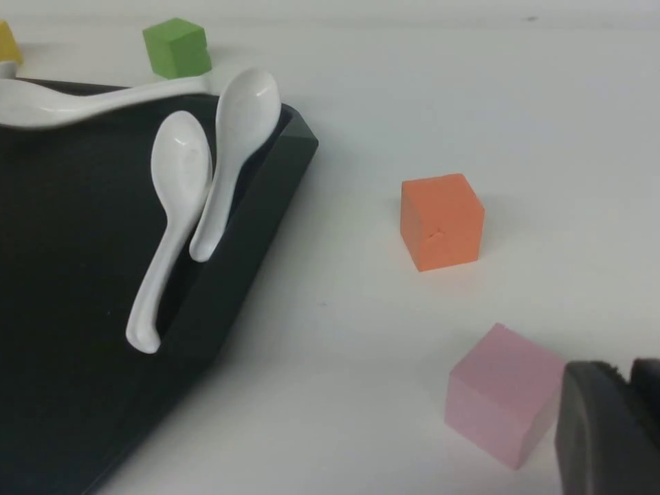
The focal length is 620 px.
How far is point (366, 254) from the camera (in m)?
0.33
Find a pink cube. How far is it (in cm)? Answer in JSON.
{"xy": [499, 391], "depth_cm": 22.3}
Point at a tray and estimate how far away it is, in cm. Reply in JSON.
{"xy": [18, 275], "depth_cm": 32.3}
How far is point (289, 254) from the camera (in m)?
0.34
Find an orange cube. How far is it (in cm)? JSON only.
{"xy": [440, 219], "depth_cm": 30.0}
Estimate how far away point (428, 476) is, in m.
0.24
